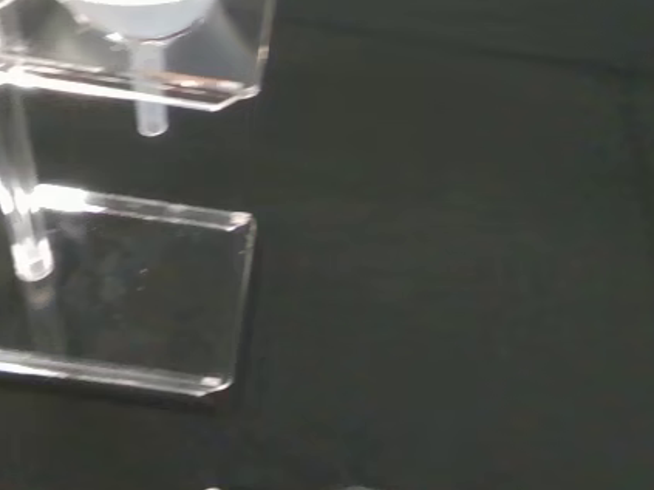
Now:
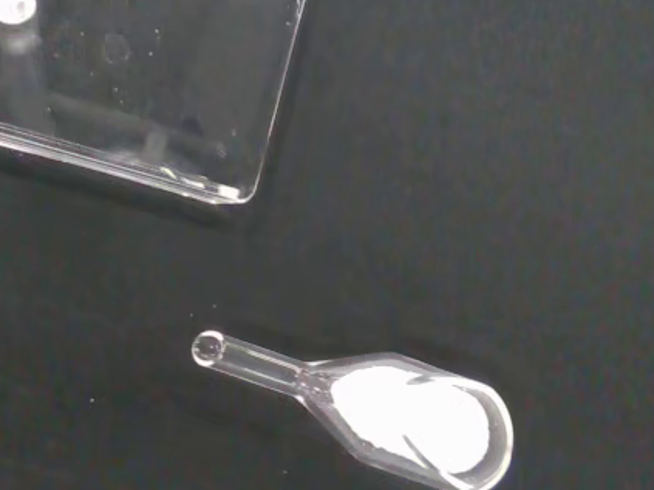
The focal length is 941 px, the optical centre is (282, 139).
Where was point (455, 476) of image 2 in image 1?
out of view
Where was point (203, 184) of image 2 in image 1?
[189, 379]
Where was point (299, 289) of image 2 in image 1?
[275, 454]
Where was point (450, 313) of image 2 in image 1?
[401, 457]
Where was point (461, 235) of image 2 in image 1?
[401, 395]
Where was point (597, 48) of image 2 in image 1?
[487, 240]
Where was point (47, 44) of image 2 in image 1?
[61, 291]
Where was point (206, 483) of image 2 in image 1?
out of view
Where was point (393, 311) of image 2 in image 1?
[354, 462]
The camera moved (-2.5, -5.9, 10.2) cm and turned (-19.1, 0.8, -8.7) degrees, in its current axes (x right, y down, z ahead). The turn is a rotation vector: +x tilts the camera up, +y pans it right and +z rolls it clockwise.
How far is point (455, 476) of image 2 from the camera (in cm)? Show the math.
Same point in image 1: out of view, so can't triangulate
Depth by eye ≈ 30.5 cm
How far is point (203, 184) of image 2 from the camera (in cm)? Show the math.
Same point in image 1: (189, 379)
Lens distortion: small
Corrected for the turn = (189, 379) rotated by (19.1, -0.8, 8.7) degrees = (167, 44)
Parallax in y = 44 − 184 = -140 px
Pixels from centre = 44 − 139 = -95 px
Depth = (focal length × move down − pixels from centre × move ahead) / parallax = (941 × (-5.9) − (-95) × 10.2) / (-140) = (-5551.9 − (-969)) / (-140) = -4582.9 / (-140) = 32.7 cm
